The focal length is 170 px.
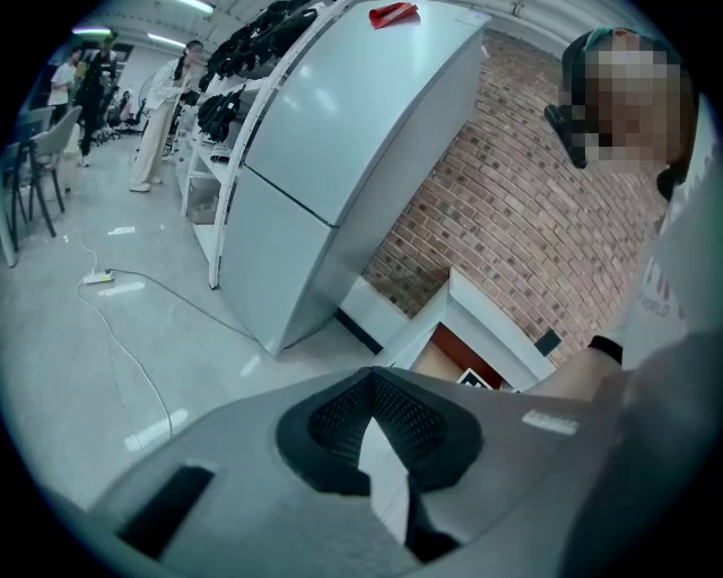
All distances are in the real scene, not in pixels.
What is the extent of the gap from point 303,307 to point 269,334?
8.73 inches

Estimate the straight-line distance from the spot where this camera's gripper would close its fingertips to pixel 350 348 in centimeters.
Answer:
102.2

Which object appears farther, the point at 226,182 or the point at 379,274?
the point at 379,274

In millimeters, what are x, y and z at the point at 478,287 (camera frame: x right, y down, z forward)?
(598, 14, 814)

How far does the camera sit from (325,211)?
40.8 cm

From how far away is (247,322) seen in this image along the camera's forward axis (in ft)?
2.336

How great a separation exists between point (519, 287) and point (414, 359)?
2.544 ft

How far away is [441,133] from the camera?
1.676 feet

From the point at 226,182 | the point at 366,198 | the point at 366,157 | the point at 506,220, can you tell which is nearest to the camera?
the point at 366,157

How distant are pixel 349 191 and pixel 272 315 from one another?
522mm

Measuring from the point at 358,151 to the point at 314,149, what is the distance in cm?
13.8

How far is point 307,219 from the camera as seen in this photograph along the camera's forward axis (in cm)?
43.4

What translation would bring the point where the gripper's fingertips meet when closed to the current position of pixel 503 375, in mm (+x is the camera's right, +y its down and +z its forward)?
(335, 174, 220)

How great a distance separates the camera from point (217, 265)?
737 millimetres

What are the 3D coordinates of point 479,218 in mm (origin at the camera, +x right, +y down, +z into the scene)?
(577, -338, 744)

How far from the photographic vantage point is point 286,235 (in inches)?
18.85

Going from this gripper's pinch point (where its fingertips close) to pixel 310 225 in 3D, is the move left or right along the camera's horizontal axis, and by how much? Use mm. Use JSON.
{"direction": "left", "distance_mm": 159}

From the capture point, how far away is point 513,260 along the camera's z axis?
708 millimetres

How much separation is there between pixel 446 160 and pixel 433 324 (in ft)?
2.843

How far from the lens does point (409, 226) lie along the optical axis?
90.7 centimetres

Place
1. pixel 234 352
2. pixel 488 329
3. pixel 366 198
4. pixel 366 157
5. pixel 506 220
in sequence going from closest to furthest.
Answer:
pixel 488 329
pixel 366 157
pixel 366 198
pixel 234 352
pixel 506 220

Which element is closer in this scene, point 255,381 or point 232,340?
point 255,381

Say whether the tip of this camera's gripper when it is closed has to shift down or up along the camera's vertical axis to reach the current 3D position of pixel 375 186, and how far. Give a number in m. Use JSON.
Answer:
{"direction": "up", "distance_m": 0.338}

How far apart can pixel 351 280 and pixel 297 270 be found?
0.491 meters

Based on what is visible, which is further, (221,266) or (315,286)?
(221,266)

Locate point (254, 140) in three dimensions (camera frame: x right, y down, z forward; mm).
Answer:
(-418, -544, 457)

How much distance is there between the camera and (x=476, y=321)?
342 mm
